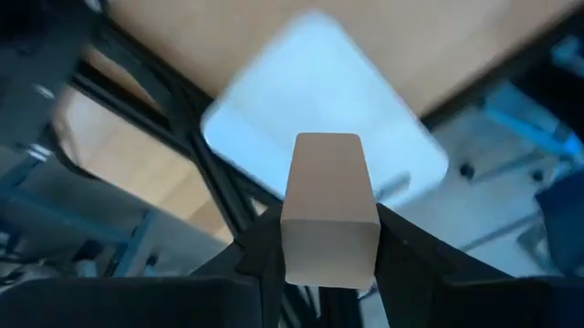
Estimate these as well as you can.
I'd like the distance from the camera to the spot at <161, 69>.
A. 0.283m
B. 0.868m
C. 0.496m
A
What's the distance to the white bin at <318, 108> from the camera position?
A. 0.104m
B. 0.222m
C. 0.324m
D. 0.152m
C
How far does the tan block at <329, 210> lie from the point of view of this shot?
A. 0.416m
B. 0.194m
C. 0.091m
C
